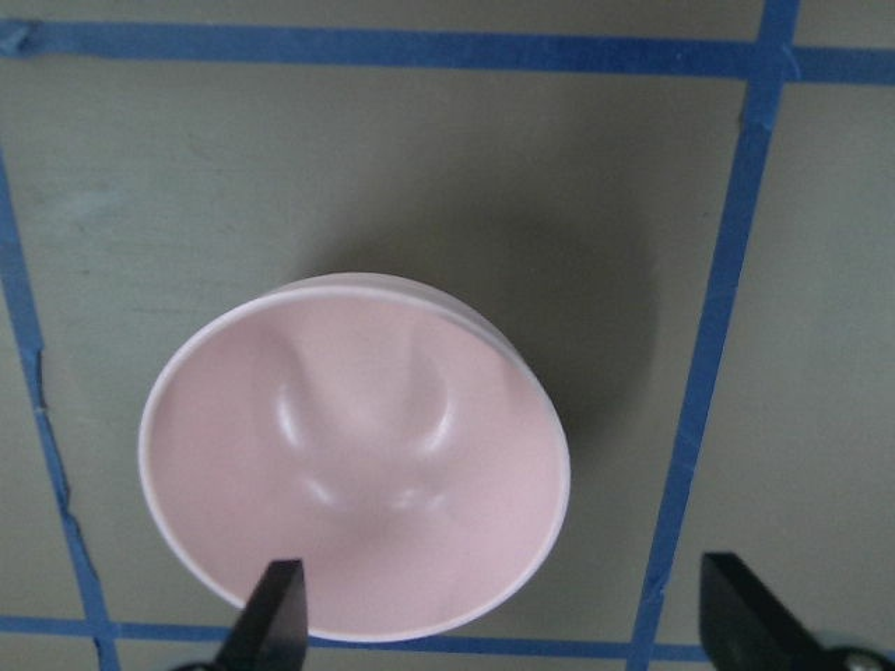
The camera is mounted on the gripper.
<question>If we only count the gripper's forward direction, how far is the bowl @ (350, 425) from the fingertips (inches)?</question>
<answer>Around 3.0in to go.</answer>
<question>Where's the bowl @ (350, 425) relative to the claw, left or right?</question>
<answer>Left, that's it.</answer>
